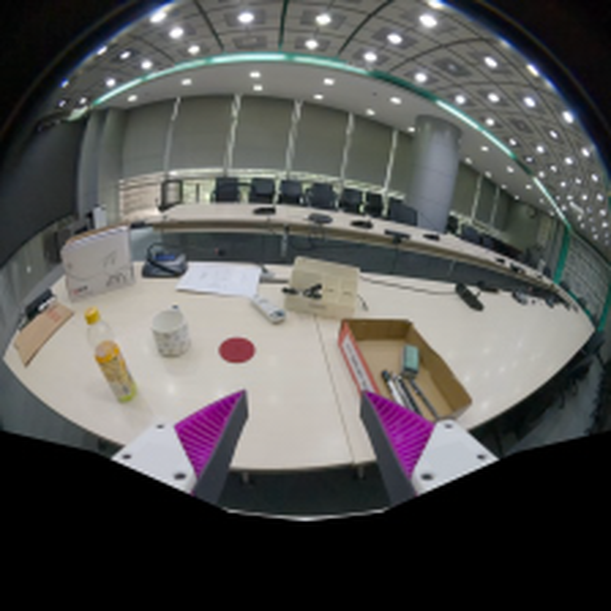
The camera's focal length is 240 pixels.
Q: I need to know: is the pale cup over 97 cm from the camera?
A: No
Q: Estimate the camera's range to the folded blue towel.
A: This image doesn't seem to have a folded blue towel in it.
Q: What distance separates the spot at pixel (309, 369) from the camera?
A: Somewhere near 54.4 cm.
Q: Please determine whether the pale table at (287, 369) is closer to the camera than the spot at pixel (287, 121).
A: Yes
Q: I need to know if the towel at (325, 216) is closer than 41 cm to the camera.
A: I don't see the towel anywhere in the frame.
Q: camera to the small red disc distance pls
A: The camera is 56.5 cm from the small red disc.
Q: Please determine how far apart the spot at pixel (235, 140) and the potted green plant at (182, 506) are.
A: This photo doesn't show any potted green plant.
